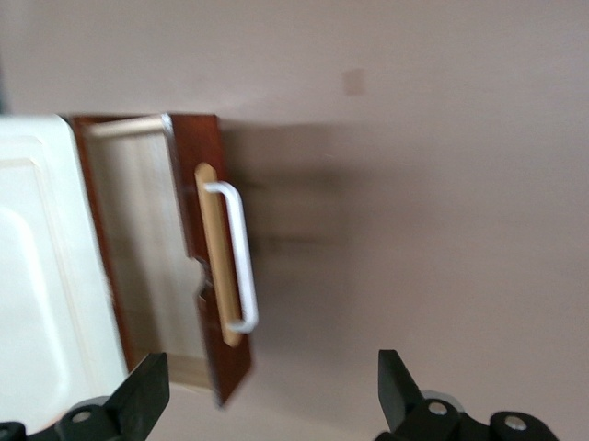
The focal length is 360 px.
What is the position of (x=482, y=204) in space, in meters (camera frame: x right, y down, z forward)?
(0.214, -0.024, 0.411)

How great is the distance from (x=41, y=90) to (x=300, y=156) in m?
0.50

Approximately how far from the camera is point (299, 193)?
494 mm

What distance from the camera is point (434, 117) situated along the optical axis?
1.324 ft

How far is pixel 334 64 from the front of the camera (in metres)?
0.43

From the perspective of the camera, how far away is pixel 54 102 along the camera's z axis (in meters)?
0.62

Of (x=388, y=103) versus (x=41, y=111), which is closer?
(x=388, y=103)

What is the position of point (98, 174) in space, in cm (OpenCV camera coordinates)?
(-21.1, -5.5, 37.8)

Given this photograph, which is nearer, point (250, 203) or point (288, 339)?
point (250, 203)

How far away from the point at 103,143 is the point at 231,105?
0.18 m

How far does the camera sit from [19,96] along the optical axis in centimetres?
65.3

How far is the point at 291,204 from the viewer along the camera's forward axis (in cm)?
50.4

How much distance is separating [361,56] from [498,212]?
240 mm

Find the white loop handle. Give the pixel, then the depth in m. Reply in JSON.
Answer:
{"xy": [237, 256], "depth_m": 0.386}

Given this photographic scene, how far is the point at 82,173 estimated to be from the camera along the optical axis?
0.36 m

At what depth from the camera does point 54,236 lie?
0.34 meters

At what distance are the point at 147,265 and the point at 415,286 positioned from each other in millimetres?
350

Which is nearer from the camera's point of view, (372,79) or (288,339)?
(372,79)
